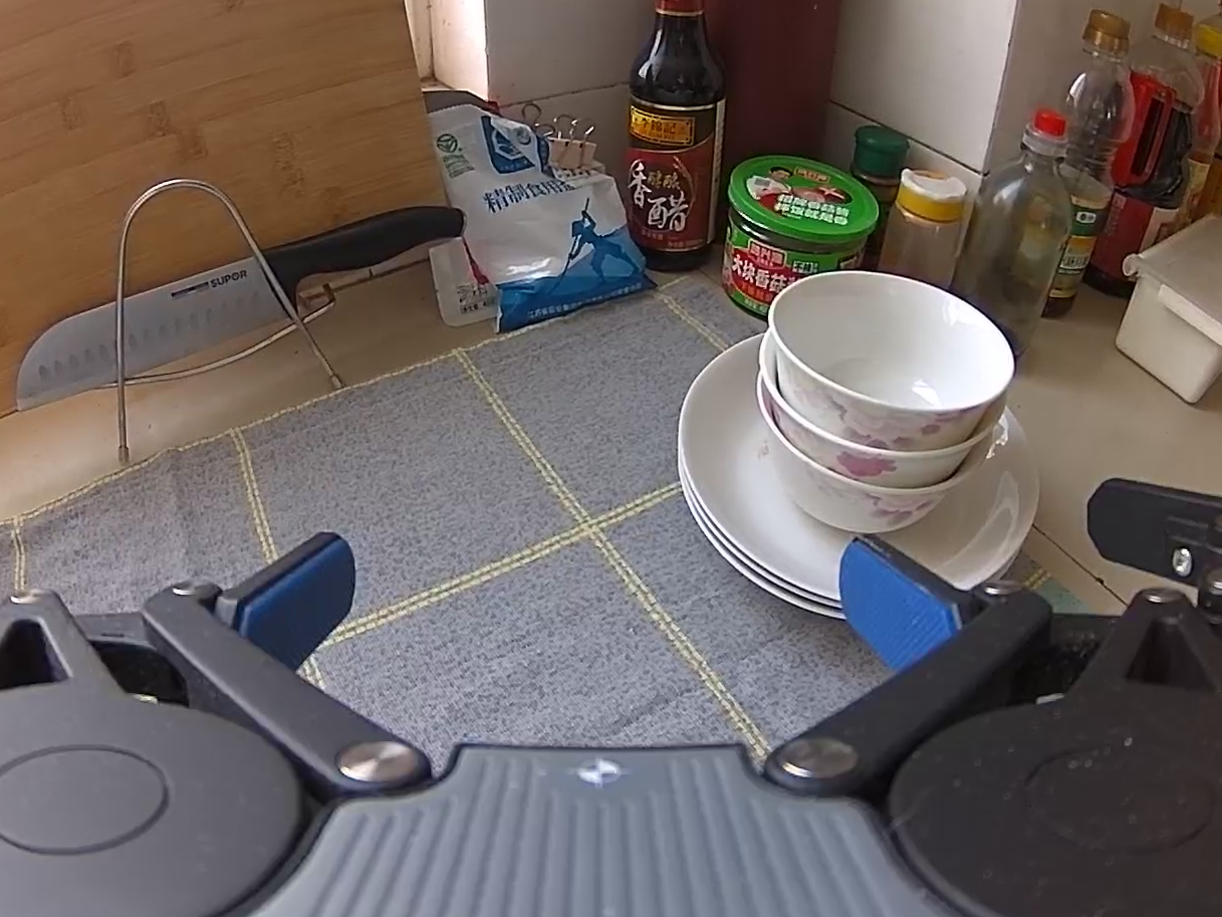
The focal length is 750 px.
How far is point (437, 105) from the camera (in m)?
0.465
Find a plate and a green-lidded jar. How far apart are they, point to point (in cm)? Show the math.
Plate: at (977, 529), depth: about 32.3 cm
Green-lidded jar: at (798, 216), depth: about 46.3 cm
Difference across the image: about 18.3 cm
Depth difference = 46.3 - 32.3 = 14.0 cm
Straight-line distance = sqrt(difference across the image^2 + depth difference^2) = sqrt(18.3^2 + 14.0^2) = 23.0 cm
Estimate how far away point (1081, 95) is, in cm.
42.8
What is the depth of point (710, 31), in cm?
49.0
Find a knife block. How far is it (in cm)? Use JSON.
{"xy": [770, 3], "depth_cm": 47.1}
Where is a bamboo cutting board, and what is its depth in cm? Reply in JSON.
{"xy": [230, 44], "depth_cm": 37.2}
